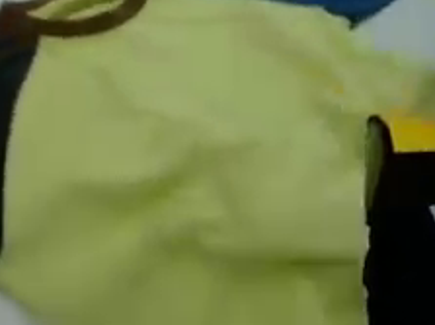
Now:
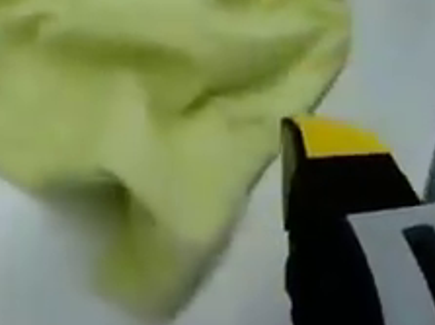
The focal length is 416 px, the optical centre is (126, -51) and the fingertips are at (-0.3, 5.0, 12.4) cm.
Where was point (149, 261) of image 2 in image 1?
out of view
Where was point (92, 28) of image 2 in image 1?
[255, 241]
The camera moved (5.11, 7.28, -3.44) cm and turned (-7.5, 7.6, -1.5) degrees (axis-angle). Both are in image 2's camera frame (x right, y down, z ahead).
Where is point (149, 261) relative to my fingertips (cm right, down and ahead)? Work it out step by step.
Same point in image 1: out of view, so can't triangulate
Depth ≈ 12.4 cm
Right of the camera ≈ 0.8 cm
Down from the camera ≈ 11.8 cm
Offset = (right, down, depth) - fingertips = (0.8, 11.8, 12.4) - (-0.3, 5.0, 12.4) = (1.1, 6.8, 0.0) cm
Would closing now pinch that exact spot? no
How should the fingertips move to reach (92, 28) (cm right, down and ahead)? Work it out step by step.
Same point in image 1: (255, 241)
Lens distortion: too large to triangulate
Depth ≈ 20.6 cm
Right of the camera = (x - centre x) * depth / focal length = (92 - 126) * 20.6 / 416 = -1.7 cm
Down from the camera = (y - centre y) * depth / focal length = (28 - (-51)) * 20.6 / 416 = 3.9 cm
Offset = (right, down, depth) - fingertips = (-1.7, 3.9, 20.6) - (-0.3, 5.0, 12.4) = (-1.4, -1.1, 8.2) cm
Would closing now pinch that exact spot? no
